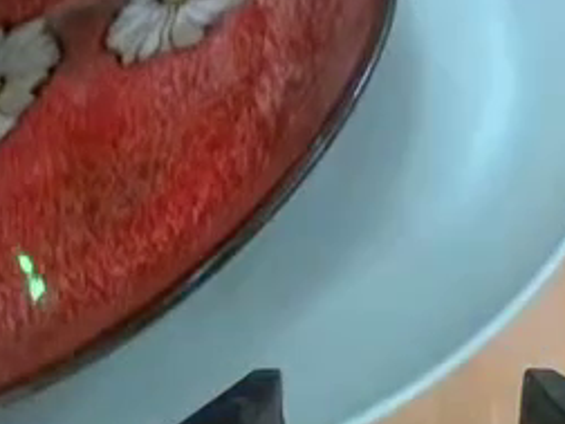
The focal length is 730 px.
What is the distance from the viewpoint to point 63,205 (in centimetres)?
20.3

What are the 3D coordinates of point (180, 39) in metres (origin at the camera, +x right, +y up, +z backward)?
(-0.029, 0.051, -0.227)

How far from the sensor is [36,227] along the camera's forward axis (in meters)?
0.201

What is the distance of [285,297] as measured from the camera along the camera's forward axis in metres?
0.197

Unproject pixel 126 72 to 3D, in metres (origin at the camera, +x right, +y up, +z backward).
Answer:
(-0.045, 0.041, -0.228)

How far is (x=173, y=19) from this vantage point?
236mm

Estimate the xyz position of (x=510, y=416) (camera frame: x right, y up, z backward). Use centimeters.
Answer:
(6.7, -6.0, -20.5)

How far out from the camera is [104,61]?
0.236 m

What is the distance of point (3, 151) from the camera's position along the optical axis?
0.743ft

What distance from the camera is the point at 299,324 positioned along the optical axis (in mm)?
190

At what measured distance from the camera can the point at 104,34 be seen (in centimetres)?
24.5

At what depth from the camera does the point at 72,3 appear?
0.262m
